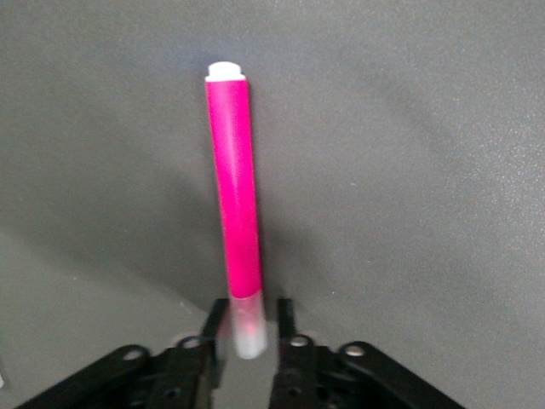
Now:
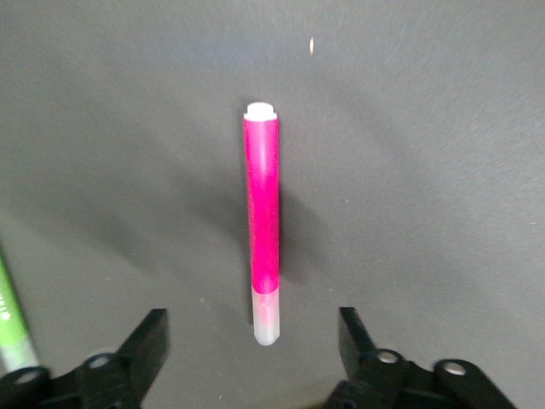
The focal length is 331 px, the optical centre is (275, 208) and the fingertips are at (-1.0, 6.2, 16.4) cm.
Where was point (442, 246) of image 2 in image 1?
[470, 240]
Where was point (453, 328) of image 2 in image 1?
[482, 341]
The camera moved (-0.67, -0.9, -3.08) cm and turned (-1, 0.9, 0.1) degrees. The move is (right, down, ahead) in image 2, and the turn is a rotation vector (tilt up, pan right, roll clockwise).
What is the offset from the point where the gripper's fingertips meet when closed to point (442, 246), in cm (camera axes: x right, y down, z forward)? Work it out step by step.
Match in image 1: (470, 240)
Lens distortion: small
With the camera's turn undone = (470, 240) rotated by (1, -0.9, -0.1) degrees = (463, 234)
Shift in x = 463 - 442 = 21 px
Pixels from centre = 463 - 275 = 188 px
Depth = (focal length * move right - pixels from centre * move ahead) / shift = (331 * (-0.67) - 188 * (-3.08)) / 21 = (-221.77 - (-579.04)) / 21 = 357.27 / 21 = 17.0 cm
Right of the camera = (x - centre x) * depth / focal length = (442 - 275) * 17.0 / 331 = 8.6 cm
Down from the camera = (y - centre y) * depth / focal length = (246 - 208) * 17.0 / 331 = 2.0 cm
Offset = (right, down, depth) - fingertips = (8.6, 2.0, 17.0) - (-1.0, 6.2, 16.4) = (9.6, -4.2, 0.6) cm
Between the fingers? no
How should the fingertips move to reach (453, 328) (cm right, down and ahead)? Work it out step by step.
Match in image 1: (482, 341)
Lens distortion: small
With the camera's turn undone = (482, 341) rotated by (1, -0.9, -0.1) degrees = (474, 333)
Shift in x = 474 - 453 = 21 px
Pixels from centre = 474 - 275 = 199 px
Depth = (focal length * move right - pixels from centre * move ahead) / shift = (331 * (-0.67) - 199 * (-3.08)) / 21 = (-221.77 - (-612.92)) / 21 = 391.15 / 21 = 18.6 cm
Right of the camera = (x - centre x) * depth / focal length = (453 - 275) * 18.6 / 331 = 10.0 cm
Down from the camera = (y - centre y) * depth / focal length = (328 - 208) * 18.6 / 331 = 6.7 cm
Offset = (right, down, depth) - fingertips = (10.0, 6.7, 18.6) - (-1.0, 6.2, 16.4) = (11.0, 0.5, 2.2) cm
Between the fingers? no
